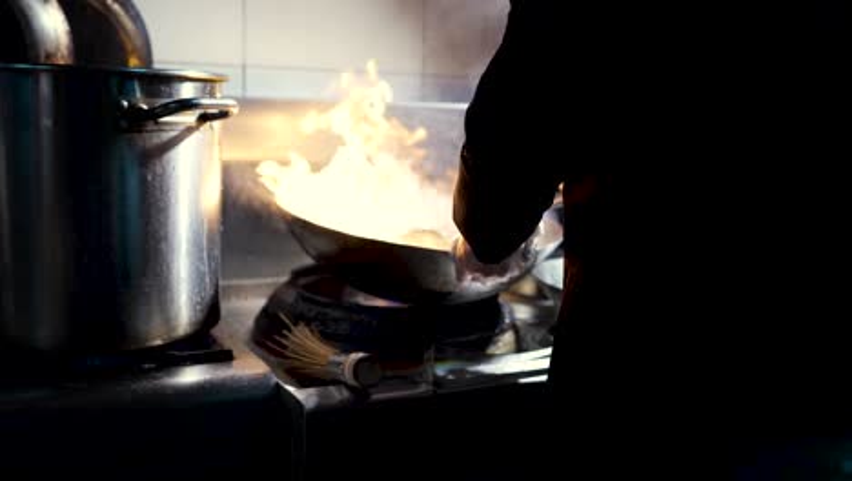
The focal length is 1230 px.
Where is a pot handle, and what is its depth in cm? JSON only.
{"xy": [181, 106], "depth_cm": 149.2}
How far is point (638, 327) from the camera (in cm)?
149.0
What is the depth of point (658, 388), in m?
1.496
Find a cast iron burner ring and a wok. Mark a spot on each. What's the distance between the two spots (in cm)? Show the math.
Cast iron burner ring: pixel (375, 317), depth ≈ 174.7 cm
Wok: pixel (406, 263), depth ≈ 171.2 cm
Offset across the image ≈ 9.0 cm
Depth offset = 174.7 − 171.2 = 3.5 cm
Distance = √(offset across the image² + depth offset²) = √(9.0² + 3.5²) = 9.7 cm
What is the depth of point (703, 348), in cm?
147.3
